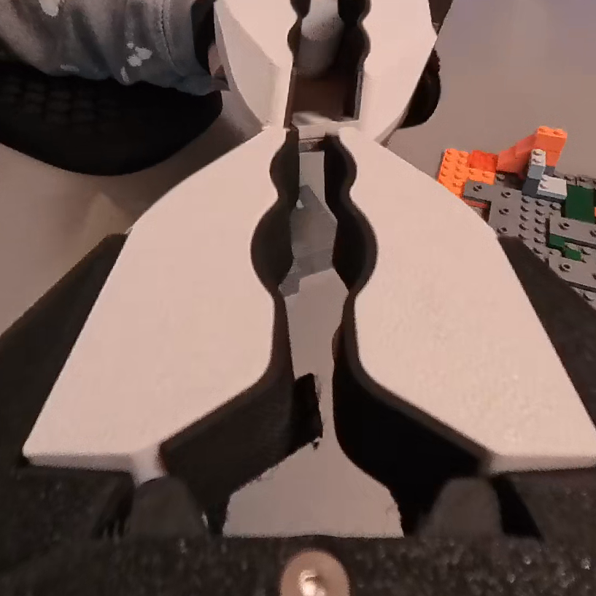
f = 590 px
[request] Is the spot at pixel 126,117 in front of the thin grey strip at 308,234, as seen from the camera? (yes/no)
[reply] No.
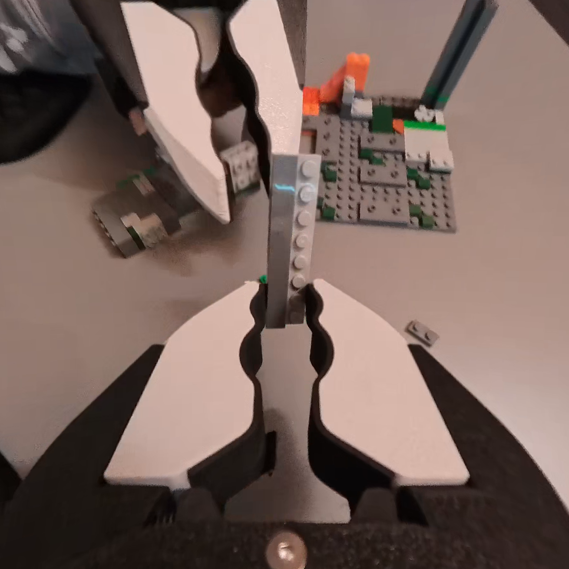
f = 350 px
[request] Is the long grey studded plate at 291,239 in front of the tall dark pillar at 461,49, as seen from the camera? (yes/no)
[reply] Yes.
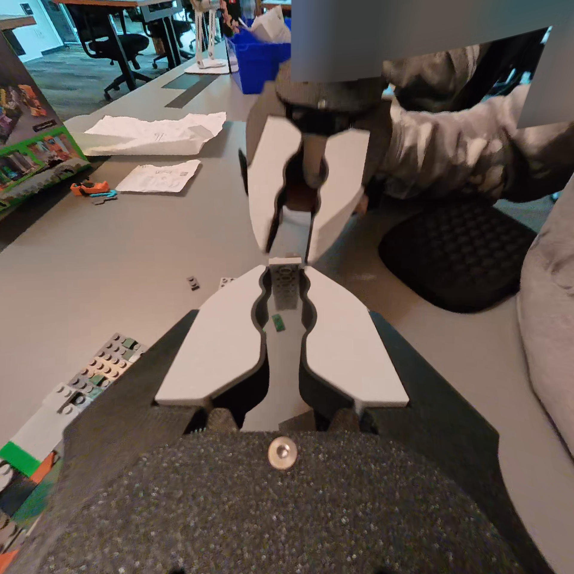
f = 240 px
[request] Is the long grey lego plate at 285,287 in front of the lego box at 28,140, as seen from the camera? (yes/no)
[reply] Yes.
